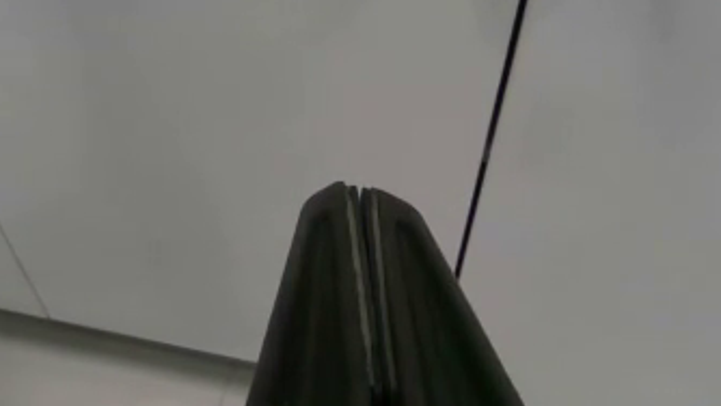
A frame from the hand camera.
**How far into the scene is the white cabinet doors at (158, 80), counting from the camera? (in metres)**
About 0.452 m.

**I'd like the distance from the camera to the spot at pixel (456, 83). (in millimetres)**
About 423 mm.

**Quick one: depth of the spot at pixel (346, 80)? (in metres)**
About 0.432 m.

